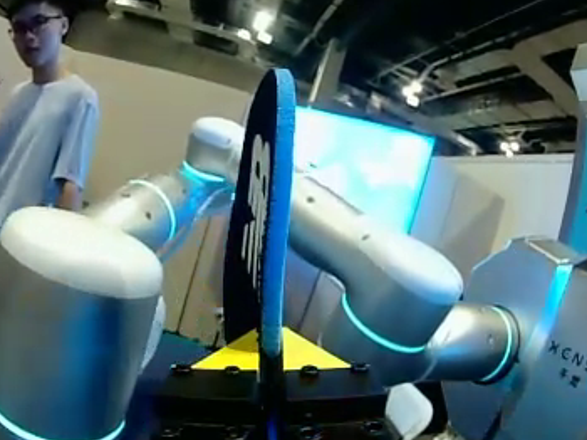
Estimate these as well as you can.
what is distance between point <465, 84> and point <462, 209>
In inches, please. 167.7 inches
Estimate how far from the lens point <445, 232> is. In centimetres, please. 250.8 centimetres
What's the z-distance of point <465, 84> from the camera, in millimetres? 5572 millimetres
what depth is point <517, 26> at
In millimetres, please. 3570 millimetres
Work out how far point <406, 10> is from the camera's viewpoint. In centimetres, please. 425.5 centimetres
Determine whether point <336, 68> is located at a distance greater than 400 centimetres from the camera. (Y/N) Y
